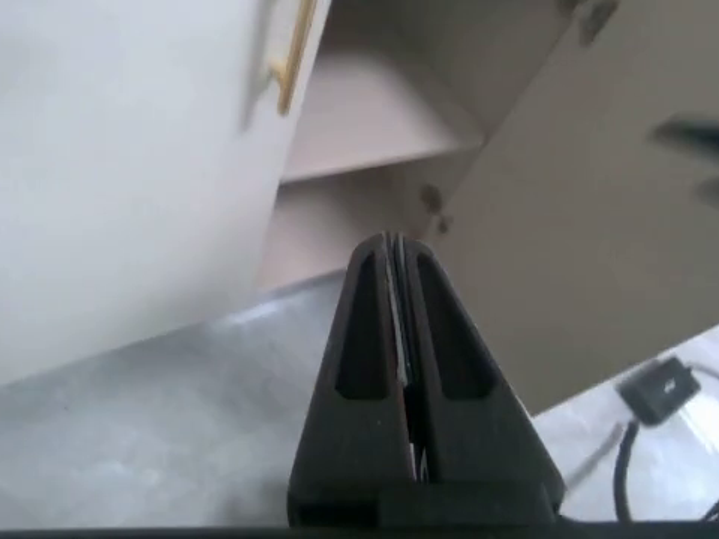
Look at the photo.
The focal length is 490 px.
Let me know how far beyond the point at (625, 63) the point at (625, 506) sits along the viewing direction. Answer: about 38 centimetres
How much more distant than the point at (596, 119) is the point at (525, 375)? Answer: about 27 centimetres
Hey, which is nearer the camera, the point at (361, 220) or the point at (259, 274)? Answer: the point at (259, 274)
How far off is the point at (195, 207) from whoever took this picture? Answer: about 52 centimetres
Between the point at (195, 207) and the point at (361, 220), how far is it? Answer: about 47 centimetres
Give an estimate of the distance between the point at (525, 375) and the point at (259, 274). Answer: about 51 centimetres
